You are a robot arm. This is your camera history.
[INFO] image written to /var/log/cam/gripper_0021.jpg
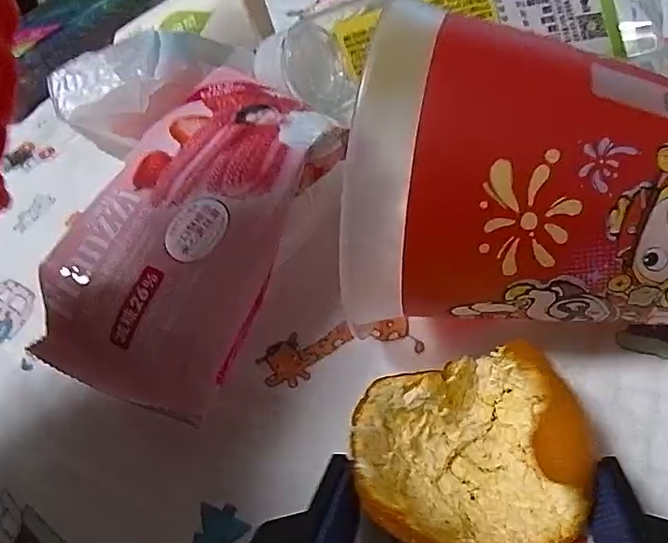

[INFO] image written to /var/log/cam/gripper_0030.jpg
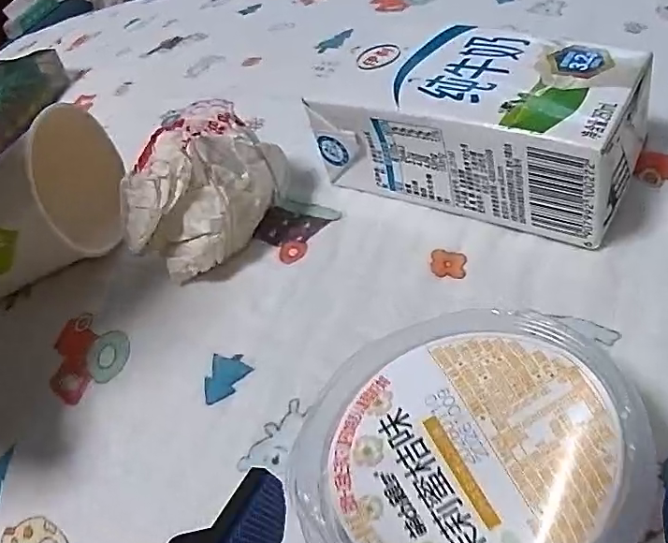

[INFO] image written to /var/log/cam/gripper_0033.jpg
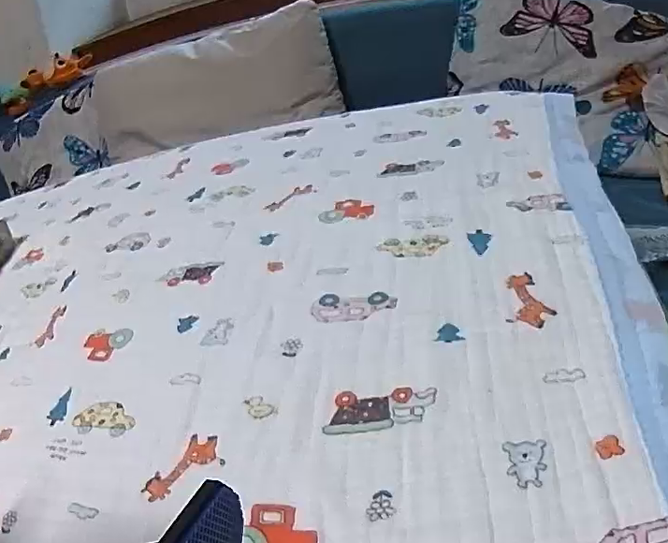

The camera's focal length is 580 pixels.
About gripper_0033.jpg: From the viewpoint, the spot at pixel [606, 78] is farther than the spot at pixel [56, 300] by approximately 62.0 cm.
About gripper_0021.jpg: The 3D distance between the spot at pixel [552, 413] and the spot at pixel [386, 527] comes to 4.2 cm.
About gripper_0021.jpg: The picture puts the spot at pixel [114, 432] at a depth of 16.2 cm.
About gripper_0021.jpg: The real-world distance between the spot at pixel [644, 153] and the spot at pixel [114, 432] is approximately 15.9 cm.
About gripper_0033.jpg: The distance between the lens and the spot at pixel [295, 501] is 24.6 cm.
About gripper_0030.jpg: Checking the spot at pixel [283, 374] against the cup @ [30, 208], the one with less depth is the spot at pixel [283, 374].
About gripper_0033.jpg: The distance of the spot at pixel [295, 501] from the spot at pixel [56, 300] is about 33.7 cm.
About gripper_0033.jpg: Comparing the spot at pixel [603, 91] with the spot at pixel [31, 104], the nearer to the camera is the spot at pixel [603, 91].
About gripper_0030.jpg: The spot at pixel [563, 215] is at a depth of 16.4 cm.
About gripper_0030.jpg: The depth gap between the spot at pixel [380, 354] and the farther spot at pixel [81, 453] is 5.1 cm.
